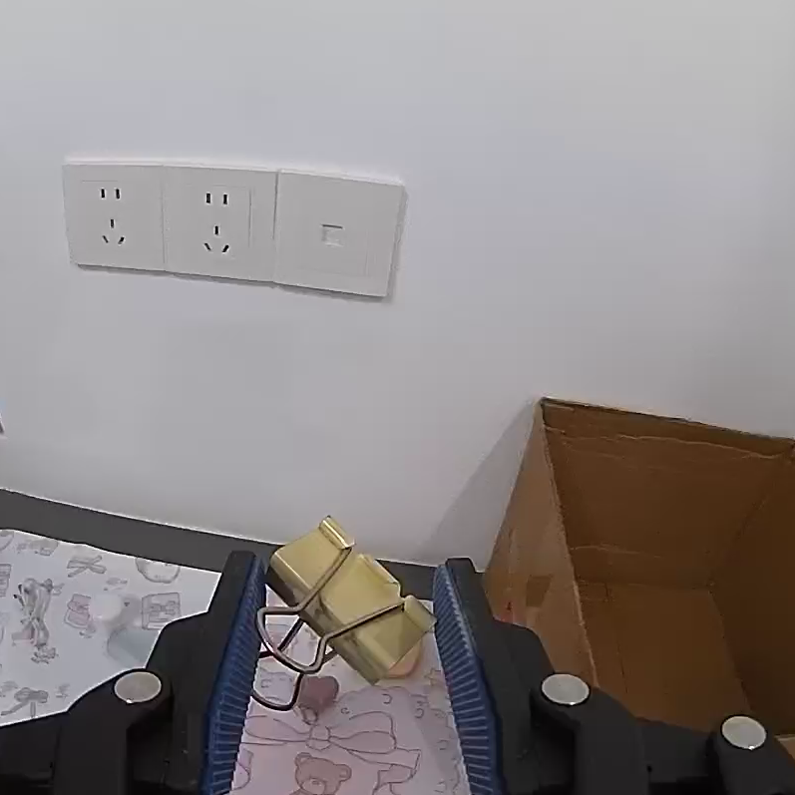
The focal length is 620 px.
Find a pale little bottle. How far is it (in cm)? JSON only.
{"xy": [124, 625], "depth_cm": 51.1}
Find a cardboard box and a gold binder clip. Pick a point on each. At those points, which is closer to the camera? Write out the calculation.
Cardboard box: pixel (701, 581), depth: about 55.9 cm
Gold binder clip: pixel (347, 603), depth: about 11.8 cm
Compare the depths: 11.8 < 55.9
Answer: gold binder clip
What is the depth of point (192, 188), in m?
0.401
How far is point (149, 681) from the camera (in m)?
0.075
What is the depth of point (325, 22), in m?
0.329
